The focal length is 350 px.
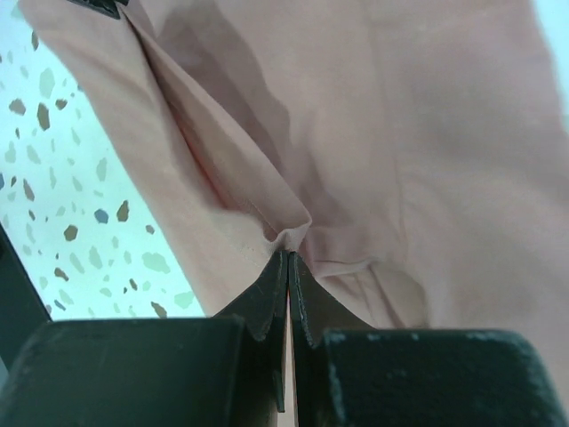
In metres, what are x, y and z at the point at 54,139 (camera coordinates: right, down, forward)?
(-0.195, -0.066, 0.285)

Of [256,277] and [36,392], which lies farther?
[256,277]

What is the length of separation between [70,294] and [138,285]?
91mm

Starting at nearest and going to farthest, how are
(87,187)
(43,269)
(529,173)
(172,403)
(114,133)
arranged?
(172,403) < (529,173) < (114,133) < (87,187) < (43,269)

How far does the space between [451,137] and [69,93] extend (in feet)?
0.898

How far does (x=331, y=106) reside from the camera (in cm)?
18.4

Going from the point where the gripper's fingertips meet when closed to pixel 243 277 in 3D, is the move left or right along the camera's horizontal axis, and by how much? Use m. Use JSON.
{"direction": "left", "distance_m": 0.030}

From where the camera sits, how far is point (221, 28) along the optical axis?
0.647 feet

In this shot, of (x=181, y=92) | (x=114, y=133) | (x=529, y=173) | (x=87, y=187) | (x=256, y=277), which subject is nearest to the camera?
(x=529, y=173)

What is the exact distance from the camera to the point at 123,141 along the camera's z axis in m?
0.245

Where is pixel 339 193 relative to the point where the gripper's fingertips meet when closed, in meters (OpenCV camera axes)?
(0.027, -0.032, 0.039)

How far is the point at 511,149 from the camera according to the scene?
15.7 centimetres

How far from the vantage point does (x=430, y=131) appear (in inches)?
6.67

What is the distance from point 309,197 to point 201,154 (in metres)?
0.067

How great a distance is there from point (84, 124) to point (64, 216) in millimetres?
86

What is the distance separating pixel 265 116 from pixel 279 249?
78 millimetres

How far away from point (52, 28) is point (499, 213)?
307 millimetres

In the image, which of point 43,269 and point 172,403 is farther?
point 43,269

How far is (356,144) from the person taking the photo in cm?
18.2

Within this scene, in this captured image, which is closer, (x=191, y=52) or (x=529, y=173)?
(x=529, y=173)

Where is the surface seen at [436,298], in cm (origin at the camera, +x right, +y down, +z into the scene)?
(7.6, 4.2, 18.3)

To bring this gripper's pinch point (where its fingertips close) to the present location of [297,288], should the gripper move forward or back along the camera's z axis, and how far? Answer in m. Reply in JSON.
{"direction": "back", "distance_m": 0.047}

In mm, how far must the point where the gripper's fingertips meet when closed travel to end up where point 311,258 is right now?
48

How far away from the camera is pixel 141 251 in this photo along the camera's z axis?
0.881ft

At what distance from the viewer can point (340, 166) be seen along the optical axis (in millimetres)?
185

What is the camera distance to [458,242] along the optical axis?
0.174 meters

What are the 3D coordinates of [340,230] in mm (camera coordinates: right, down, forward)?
(26, 6, 191)
